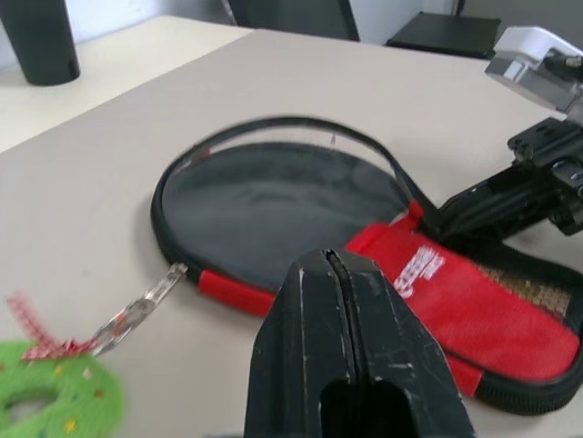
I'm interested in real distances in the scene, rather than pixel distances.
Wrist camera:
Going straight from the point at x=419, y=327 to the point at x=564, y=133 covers 22 centimetres.
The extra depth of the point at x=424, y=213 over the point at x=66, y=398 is 10 centimetres.
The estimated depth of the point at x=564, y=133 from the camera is 23 centimetres.
